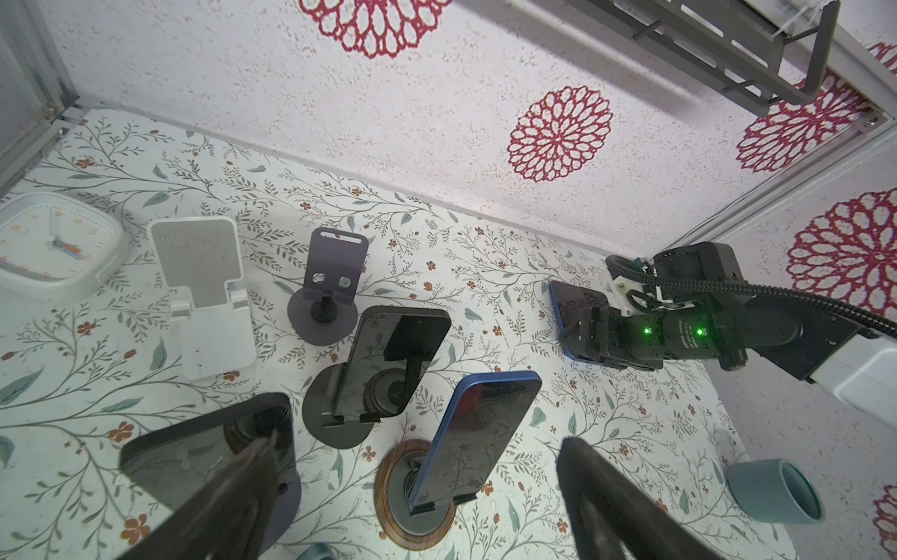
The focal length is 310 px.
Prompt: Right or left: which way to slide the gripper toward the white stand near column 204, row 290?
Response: Left

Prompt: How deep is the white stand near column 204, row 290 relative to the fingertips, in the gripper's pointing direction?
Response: 20.2cm

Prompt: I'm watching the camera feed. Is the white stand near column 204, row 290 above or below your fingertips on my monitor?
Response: Above

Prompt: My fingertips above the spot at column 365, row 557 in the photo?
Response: Yes

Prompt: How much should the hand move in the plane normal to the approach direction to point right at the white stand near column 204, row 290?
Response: Left: 21.3cm and down: 5.9cm

